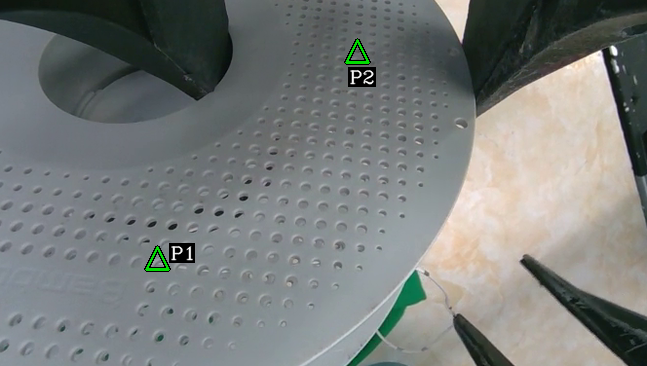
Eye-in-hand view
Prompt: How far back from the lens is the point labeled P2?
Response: It's about 0.116 m away.

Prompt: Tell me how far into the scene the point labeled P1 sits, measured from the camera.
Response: Close to 0.087 m.

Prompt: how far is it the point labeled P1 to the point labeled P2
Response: roughly 0.074 m

